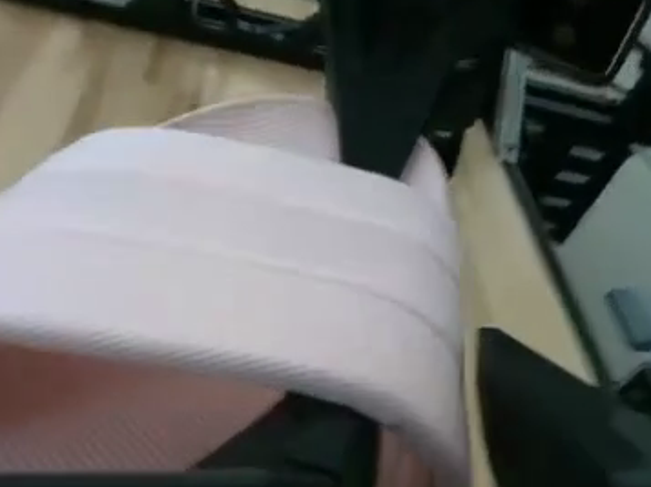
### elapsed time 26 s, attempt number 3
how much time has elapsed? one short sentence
26 s have elapsed.

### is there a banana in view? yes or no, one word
No

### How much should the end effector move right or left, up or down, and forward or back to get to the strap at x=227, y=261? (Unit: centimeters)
Left: 3.2cm, up: 2.4cm, back: 1.5cm

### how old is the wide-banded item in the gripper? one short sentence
I can't tell its age from the photo.

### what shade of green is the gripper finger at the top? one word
Black

